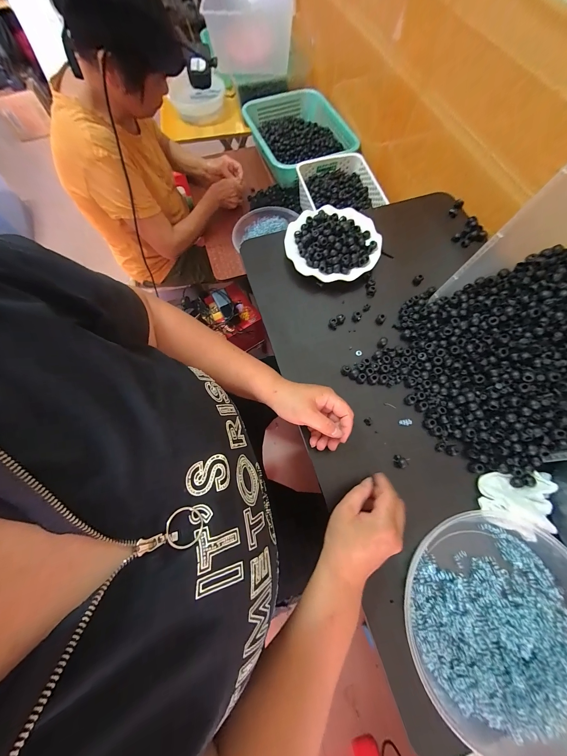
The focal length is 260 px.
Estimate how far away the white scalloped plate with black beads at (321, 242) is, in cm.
49.9
